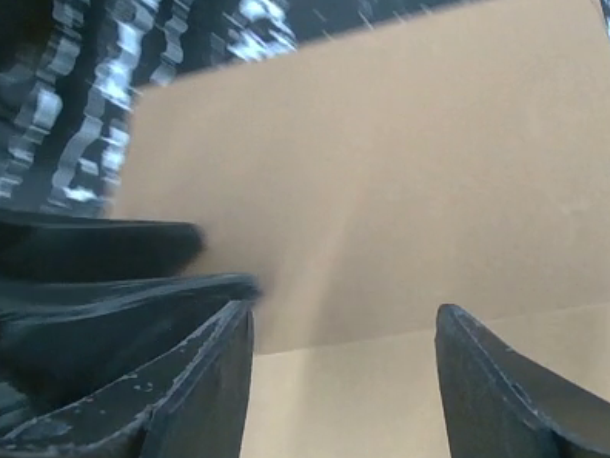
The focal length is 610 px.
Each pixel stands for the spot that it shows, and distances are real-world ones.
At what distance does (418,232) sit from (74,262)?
13.3cm

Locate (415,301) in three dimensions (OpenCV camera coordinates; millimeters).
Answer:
(41, 27, 223)

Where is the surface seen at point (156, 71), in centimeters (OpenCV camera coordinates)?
(-10.5, -11.1, 43.7)

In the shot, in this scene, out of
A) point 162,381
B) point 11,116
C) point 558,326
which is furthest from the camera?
point 11,116

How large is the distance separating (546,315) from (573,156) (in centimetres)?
6.9

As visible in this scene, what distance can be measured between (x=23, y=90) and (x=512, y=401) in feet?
1.555

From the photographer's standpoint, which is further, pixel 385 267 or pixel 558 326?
pixel 385 267

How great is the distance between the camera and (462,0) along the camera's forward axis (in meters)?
0.377

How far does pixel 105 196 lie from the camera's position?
425 mm

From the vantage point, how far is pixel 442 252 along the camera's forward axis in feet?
0.753

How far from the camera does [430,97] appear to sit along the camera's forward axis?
0.272 metres

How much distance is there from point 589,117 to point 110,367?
0.672 feet

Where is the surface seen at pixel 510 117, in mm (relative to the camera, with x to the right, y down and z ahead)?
(88, -47, 252)

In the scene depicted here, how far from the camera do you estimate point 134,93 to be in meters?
0.438

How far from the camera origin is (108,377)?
0.647 feet

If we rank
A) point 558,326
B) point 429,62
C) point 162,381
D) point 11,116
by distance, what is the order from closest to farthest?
point 162,381
point 558,326
point 429,62
point 11,116

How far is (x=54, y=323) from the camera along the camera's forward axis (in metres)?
0.177

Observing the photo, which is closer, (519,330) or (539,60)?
(519,330)

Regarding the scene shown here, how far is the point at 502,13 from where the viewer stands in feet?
0.946

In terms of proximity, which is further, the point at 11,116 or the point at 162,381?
the point at 11,116

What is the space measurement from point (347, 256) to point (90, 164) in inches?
10.34

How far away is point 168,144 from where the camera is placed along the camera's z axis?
0.316 m

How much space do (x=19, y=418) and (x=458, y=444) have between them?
4.79 inches
